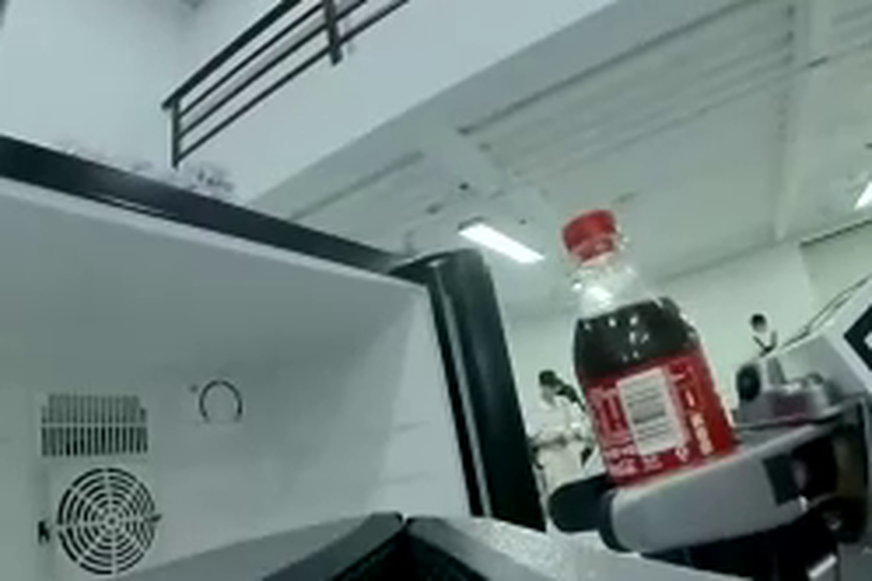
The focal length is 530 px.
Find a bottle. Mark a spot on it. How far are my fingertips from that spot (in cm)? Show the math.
Where the fingertips would meet: at (447, 509), depth ≈ 11.0 cm
Bottle: at (639, 358), depth ≈ 22.8 cm
Forward = object depth - fingertip depth = 22.8 - 11.0 = 11.8 cm
Right of the fingertips ≈ 9.6 cm
Down from the fingertips ≈ -1.1 cm
Straight-line distance = √(forward² + right² + down²) = √(11.8² + 9.6² + (-1.1)²) = 15.3 cm
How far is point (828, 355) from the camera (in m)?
0.190
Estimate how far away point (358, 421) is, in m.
0.453
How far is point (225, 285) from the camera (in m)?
0.329
